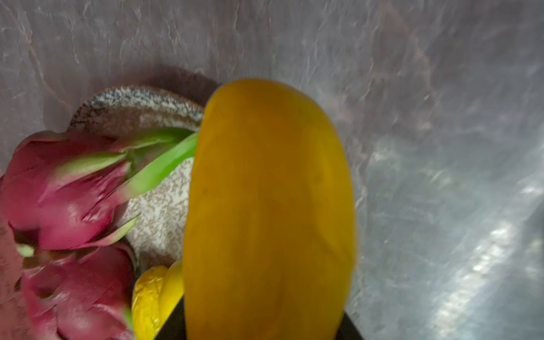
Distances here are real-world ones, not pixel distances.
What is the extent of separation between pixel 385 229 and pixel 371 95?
79 millimetres

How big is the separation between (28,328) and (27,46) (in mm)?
581

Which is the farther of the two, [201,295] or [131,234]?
[131,234]

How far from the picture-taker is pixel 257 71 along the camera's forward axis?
0.17 m

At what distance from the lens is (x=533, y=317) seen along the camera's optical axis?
0.17 meters

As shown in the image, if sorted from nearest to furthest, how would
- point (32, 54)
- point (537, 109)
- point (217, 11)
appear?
point (537, 109), point (217, 11), point (32, 54)

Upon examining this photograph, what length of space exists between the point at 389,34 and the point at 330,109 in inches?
1.82

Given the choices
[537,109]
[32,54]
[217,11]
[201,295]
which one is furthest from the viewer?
[32,54]

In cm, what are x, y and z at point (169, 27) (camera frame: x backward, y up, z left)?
(-18.2, 9.2, 7.1)

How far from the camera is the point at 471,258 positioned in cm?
16.8

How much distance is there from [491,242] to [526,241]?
1.4 centimetres

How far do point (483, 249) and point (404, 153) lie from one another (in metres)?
0.07

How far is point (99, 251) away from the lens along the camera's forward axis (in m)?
0.25

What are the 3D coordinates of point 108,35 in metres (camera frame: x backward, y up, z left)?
(-0.204, 0.099, 0.129)

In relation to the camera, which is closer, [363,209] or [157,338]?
[157,338]

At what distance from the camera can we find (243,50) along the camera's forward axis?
0.17 m

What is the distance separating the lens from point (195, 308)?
0.230ft

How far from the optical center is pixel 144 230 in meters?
0.27

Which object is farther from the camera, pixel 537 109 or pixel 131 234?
pixel 131 234

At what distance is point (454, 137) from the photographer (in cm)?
14.7

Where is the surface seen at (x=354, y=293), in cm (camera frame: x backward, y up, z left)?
(-21.0, -8.2, -5.8)

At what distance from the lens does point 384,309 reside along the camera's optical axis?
20.5 centimetres

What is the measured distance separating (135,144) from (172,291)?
10.5cm
